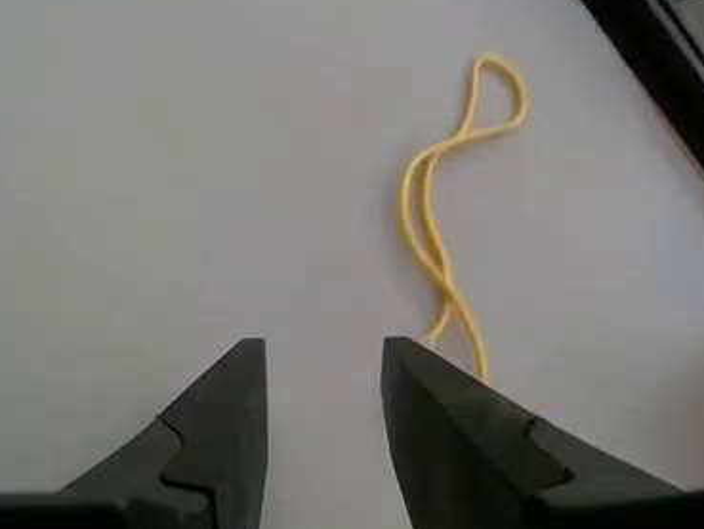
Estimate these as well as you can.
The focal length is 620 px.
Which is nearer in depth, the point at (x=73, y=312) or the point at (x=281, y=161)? It's the point at (x=73, y=312).
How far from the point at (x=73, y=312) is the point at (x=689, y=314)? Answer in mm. Best guess: 210 mm.
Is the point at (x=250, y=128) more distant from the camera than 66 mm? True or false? true
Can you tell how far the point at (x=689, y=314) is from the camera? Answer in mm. About 238 mm.
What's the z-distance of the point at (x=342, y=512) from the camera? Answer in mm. 143 mm from the camera.
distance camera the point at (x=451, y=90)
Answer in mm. Somewhere near 205 mm.
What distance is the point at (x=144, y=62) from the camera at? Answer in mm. Around 148 mm.
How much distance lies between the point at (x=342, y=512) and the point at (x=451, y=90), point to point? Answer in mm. About 132 mm.
